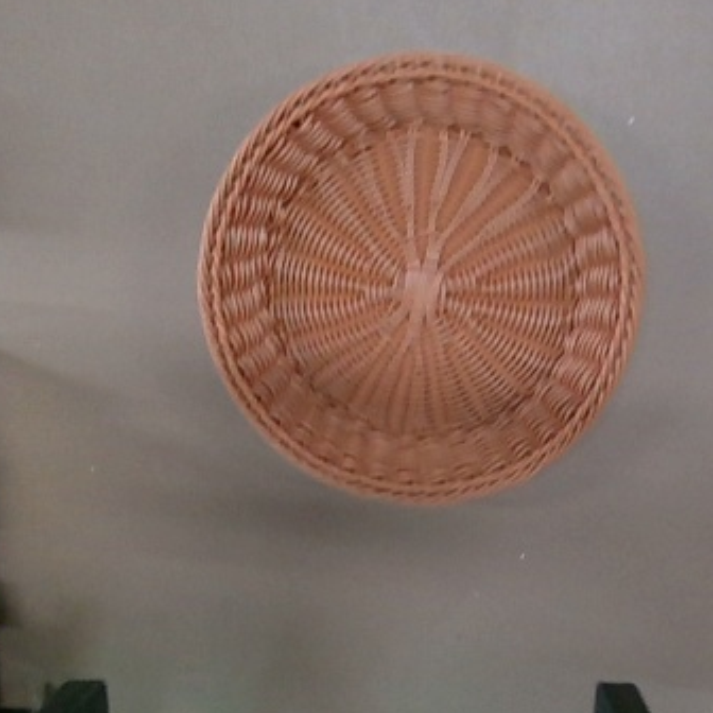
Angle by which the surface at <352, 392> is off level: 2°
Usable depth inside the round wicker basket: 4.5 centimetres
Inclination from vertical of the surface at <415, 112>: 39°
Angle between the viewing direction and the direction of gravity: 15°
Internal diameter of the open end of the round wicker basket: 27.6 centimetres
